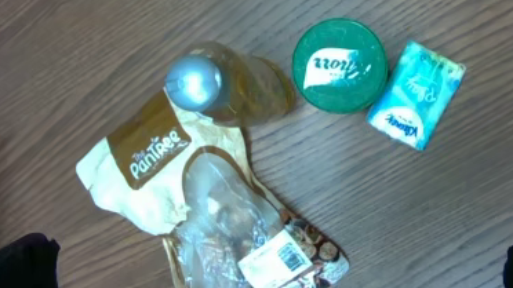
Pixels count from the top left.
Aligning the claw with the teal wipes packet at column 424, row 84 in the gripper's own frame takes 10.1 centimeters to the right and 6.6 centimeters down.
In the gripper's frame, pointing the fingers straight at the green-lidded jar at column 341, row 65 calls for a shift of 3.1 centimeters to the right and 3.4 centimeters down.
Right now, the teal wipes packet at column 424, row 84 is 27.8 centimeters from the gripper tips.
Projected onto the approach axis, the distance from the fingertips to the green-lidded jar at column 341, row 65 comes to 20.9 centimeters.
